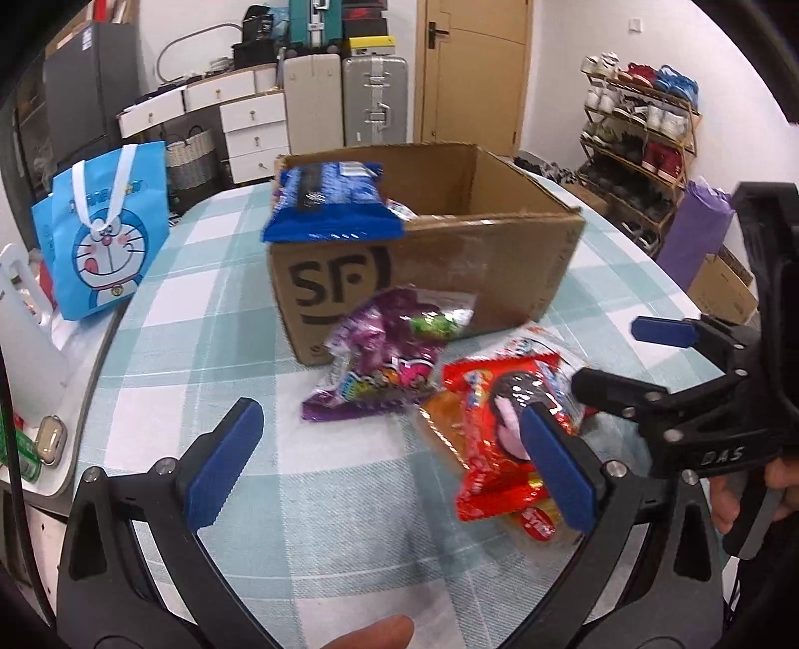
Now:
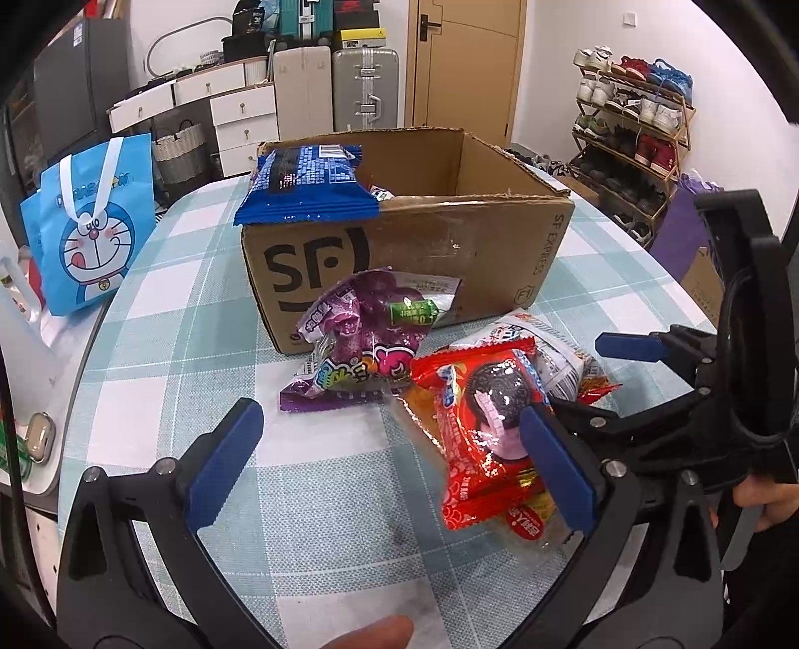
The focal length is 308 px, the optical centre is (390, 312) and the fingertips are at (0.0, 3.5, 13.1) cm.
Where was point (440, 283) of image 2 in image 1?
[458, 299]
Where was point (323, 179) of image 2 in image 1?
[349, 199]
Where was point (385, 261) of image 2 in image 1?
[406, 278]
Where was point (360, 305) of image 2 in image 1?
[383, 321]
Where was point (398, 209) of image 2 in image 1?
[421, 229]
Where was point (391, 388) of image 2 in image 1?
[411, 398]
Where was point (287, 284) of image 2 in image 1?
[311, 299]
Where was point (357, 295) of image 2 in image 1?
[381, 311]
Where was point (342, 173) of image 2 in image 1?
[367, 193]
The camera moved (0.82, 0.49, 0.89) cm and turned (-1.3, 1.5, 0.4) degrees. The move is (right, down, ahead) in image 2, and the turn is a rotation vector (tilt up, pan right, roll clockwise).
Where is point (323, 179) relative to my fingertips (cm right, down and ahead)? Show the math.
In image 1: (349, 199)
Lens distortion: too large to triangulate
Depth by eye ~ 15.7 cm
Right of the camera ~ -3.7 cm
Down from the camera ~ -7.4 cm
Offset = (right, down, depth) - fingertips = (-3.7, -7.4, 15.7) - (0.0, 3.5, 13.1) = (-3.7, -10.9, 2.6) cm
Would closing now pinch that exact spot? no
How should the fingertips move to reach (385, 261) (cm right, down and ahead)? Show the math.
In image 1: (406, 278)
Lens distortion: small
Without the rotation = (406, 278) rotated by (1.3, -1.5, -0.4) degrees = (398, 271)
Disparity in x = 398 - 385 = 13 px
Pixels from centre = 398 - 390 = 8 px
Depth = (focal length * move right - pixels from centre * move ahead) / disparity = (308 * 0.82 - 8 * 0.89) / 13 = (252.56 - 7.12) / 13 = 245.44 / 13 = 18.9 cm
Right of the camera = (x - centre x) * depth / focal length = (385 - 390) * 18.9 / 308 = -0.3 cm
Down from the camera = (y - centre y) * depth / focal length = (261 - 312) * 18.9 / 308 = -3.1 cm
Offset = (right, down, depth) - fingertips = (-0.3, -3.1, 18.9) - (0.0, 3.5, 13.1) = (-0.3, -6.6, 5.8) cm
Would closing now pinch that exact spot? no
